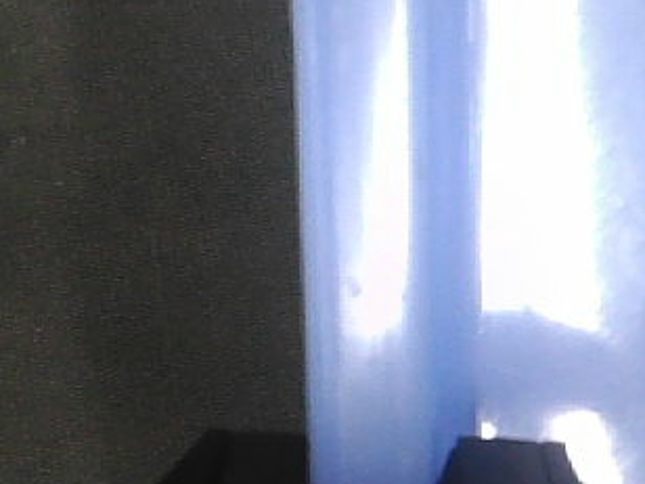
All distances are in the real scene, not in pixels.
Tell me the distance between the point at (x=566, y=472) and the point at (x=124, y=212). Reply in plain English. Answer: As the crow flies, the point at (x=566, y=472) to the point at (x=124, y=212) is 176 mm.
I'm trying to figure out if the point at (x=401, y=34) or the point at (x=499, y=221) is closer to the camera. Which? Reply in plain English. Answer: Measured from the camera, the closer of the point at (x=401, y=34) and the point at (x=499, y=221) is the point at (x=401, y=34).
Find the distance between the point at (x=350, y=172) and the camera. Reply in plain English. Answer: The point at (x=350, y=172) is at a depth of 109 mm.
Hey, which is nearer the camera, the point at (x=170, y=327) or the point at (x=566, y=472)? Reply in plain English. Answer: Between the point at (x=170, y=327) and the point at (x=566, y=472), the one that comes first in depth is the point at (x=566, y=472).
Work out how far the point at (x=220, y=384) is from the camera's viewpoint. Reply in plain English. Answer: Along the camera's viewing axis, the point at (x=220, y=384) is 238 mm out.
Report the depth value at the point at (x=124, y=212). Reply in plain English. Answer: The distance between the camera and the point at (x=124, y=212) comes out to 259 mm.
